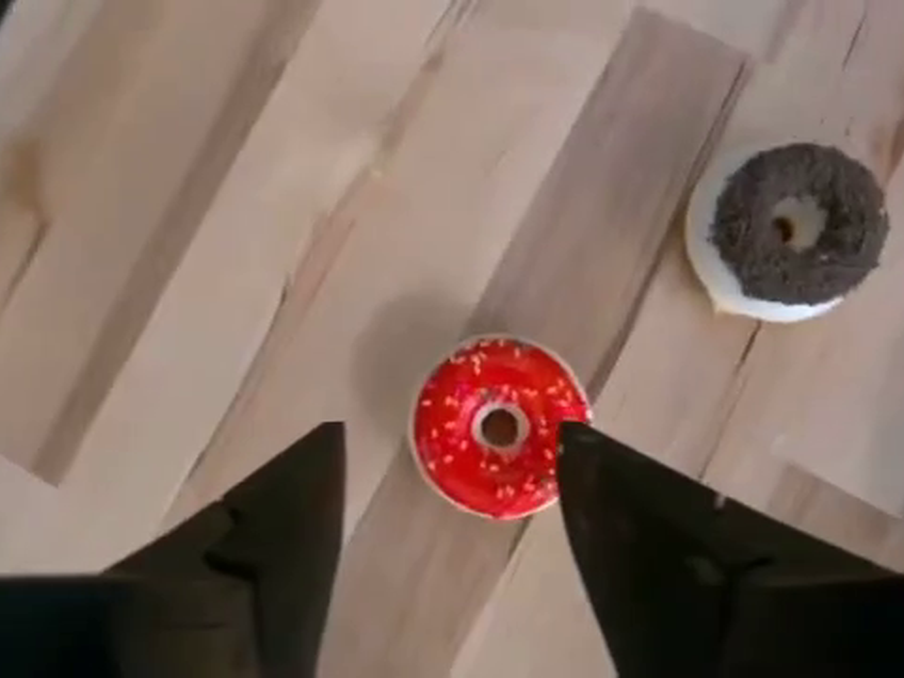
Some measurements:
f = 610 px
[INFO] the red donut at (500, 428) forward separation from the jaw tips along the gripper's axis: 6.1 cm
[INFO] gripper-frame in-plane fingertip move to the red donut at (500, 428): right by 1.9 cm / down by 3.0 cm
